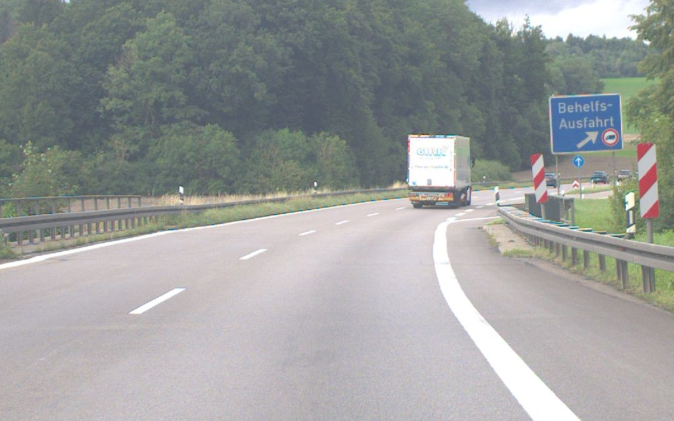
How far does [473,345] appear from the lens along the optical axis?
20.6m

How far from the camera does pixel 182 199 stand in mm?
72881

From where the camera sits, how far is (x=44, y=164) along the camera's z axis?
68.1 metres

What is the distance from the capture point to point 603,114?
76.0m

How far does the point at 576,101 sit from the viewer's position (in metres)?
76.1

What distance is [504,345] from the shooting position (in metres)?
20.6

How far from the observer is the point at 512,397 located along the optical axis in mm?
15613

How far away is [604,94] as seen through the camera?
249 ft
